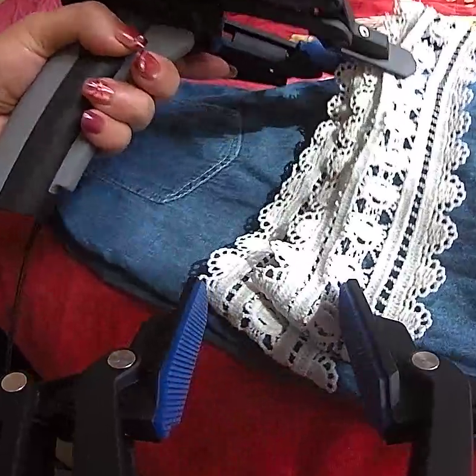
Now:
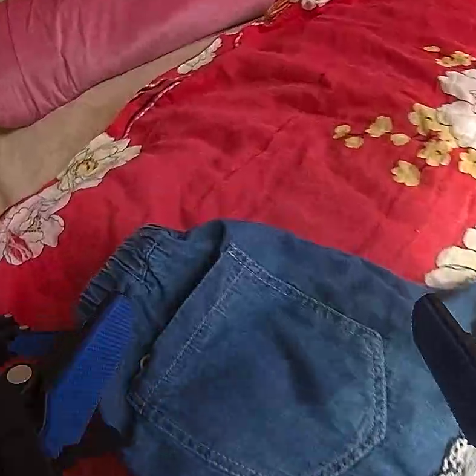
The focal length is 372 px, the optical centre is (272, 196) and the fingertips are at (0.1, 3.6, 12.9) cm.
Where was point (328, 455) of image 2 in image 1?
[195, 171]
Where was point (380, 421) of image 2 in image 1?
[235, 146]
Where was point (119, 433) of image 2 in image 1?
[47, 158]
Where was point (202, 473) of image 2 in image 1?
[95, 185]
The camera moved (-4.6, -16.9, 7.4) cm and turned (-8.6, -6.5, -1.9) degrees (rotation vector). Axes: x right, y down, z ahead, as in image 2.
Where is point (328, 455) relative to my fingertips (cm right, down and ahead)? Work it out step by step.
In image 1: (195, 171)
Lens distortion: too large to triangulate
Depth by eye: about 14.1 cm
Right of the camera: about 2.6 cm
Down from the camera: about 12.1 cm
Offset = (right, down, depth) - fingertips = (2.6, 12.1, 14.1) - (0.1, 3.6, 12.9) = (2.5, 8.5, 1.2) cm
Between the fingers? no
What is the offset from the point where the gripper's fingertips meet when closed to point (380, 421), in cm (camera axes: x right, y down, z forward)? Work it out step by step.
In image 1: (235, 146)
Lens distortion: too large to triangulate
Depth by eye: about 14.4 cm
Right of the camera: about 5.0 cm
Down from the camera: about 10.4 cm
Offset = (right, down, depth) - fingertips = (5.0, 10.4, 14.4) - (0.1, 3.6, 12.9) = (4.9, 6.8, 1.5) cm
Between the fingers? no
